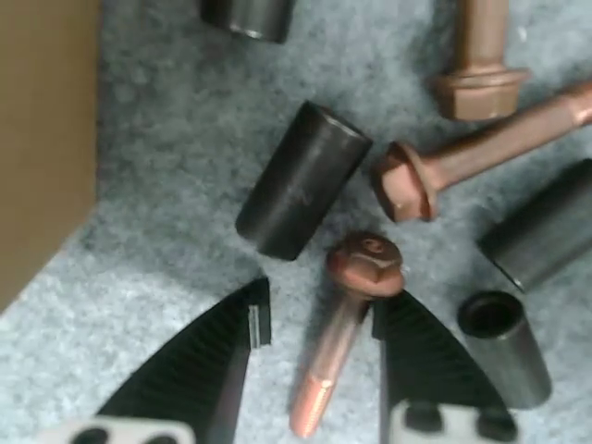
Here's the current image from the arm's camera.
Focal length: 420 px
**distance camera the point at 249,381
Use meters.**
Approx. 0.135 m.

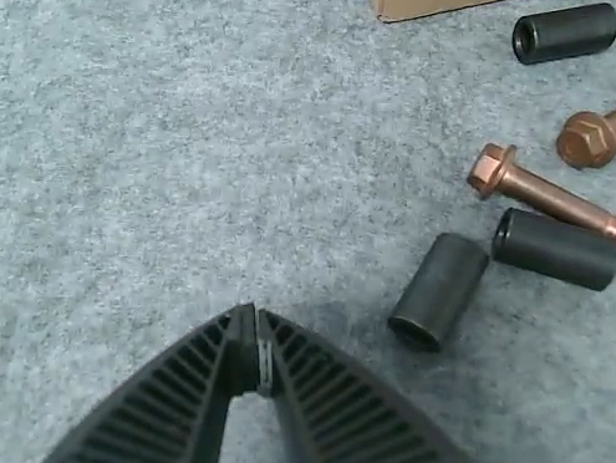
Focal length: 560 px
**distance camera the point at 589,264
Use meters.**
Approx. 0.175 m.

